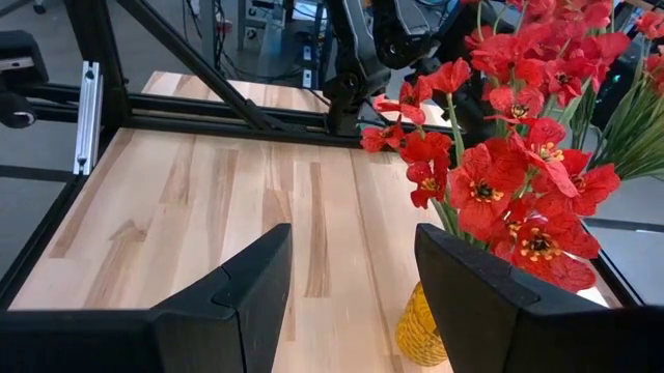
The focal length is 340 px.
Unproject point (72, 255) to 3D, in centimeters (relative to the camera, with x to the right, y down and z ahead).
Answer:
(-28.1, 8.0, 36.1)

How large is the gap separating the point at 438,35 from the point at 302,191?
0.903ft

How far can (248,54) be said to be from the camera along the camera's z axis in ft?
7.205

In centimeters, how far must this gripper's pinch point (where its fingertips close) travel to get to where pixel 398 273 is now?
34.1

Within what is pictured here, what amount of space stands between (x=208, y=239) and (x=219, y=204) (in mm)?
58

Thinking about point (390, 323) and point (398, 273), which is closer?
point (390, 323)

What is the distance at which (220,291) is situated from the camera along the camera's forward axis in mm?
63

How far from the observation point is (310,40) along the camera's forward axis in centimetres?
233.1

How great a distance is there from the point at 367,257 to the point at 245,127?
0.950 feet

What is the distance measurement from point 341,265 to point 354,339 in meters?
0.090

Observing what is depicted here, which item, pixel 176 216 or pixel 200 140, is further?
pixel 200 140

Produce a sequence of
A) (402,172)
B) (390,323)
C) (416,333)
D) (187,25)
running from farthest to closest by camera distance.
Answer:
1. (187,25)
2. (402,172)
3. (390,323)
4. (416,333)

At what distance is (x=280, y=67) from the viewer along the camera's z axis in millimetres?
2067

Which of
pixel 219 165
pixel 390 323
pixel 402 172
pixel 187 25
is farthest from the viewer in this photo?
pixel 187 25

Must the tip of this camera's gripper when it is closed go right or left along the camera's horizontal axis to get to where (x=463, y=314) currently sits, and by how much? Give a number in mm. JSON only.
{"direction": "right", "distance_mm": 20}

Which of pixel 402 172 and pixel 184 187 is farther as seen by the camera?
pixel 402 172

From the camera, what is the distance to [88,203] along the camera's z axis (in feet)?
1.348

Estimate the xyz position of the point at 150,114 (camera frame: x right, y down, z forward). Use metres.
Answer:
(-0.289, -0.110, 0.537)

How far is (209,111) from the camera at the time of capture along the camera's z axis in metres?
0.565

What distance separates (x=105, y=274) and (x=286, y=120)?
1.155ft

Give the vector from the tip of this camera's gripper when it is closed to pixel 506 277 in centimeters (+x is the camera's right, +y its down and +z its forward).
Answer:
(2.6, 0.1, -4.1)

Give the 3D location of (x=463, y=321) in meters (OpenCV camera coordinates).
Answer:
(0.031, 0.032, 0.077)

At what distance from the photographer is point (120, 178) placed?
448 millimetres

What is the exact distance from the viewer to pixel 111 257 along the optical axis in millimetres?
368

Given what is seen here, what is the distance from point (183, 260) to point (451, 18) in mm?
425

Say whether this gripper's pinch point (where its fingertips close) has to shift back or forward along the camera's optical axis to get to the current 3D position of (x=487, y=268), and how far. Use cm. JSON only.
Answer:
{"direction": "back", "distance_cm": 3.6}

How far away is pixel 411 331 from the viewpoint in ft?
1.106
